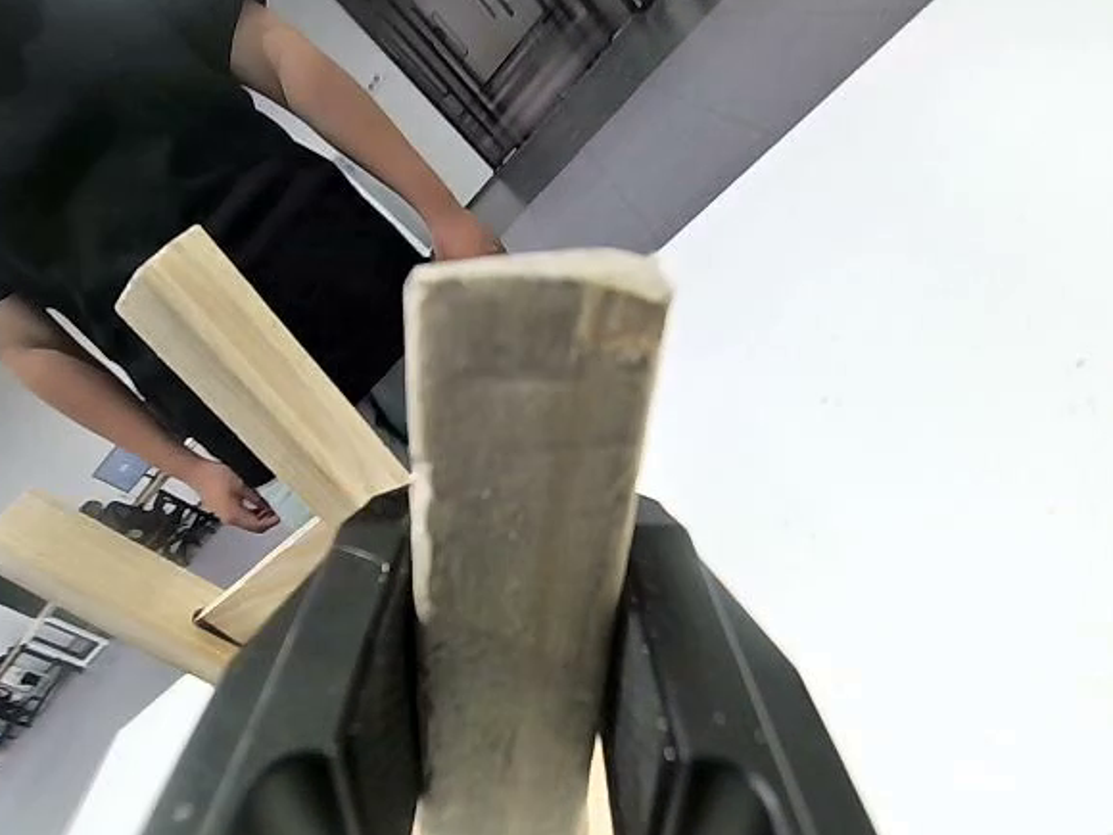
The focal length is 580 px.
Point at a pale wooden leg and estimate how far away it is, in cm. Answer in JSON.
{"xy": [534, 350], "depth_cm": 5.7}
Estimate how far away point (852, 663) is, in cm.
18.7
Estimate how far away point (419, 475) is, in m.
0.06
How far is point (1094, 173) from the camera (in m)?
0.22
